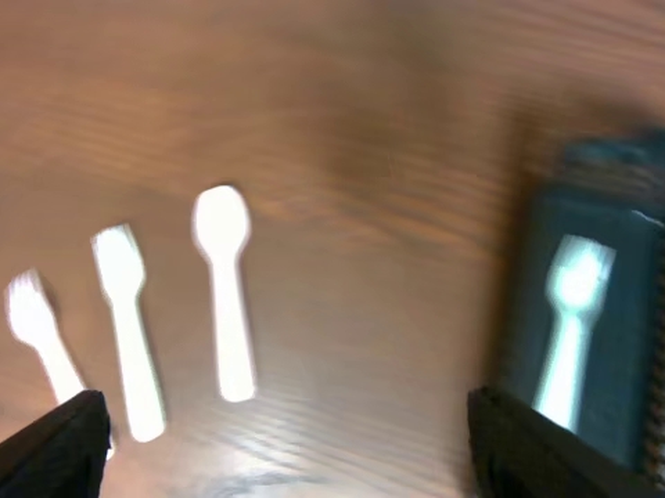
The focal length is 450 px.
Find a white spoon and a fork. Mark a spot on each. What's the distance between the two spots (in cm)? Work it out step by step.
White spoon: at (220, 220), depth: about 34.9 cm
Fork: at (583, 257), depth: about 32.7 cm
Difference across the image: about 27.0 cm
Depth difference = 34.9 - 32.7 = 2.2 cm
Distance = sqrt(difference across the image^2 + depth difference^2) = sqrt(27.0^2 + 2.2^2) = 27.1 cm
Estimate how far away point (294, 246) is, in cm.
34.7
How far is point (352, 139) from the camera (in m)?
0.353
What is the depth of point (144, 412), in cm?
33.9
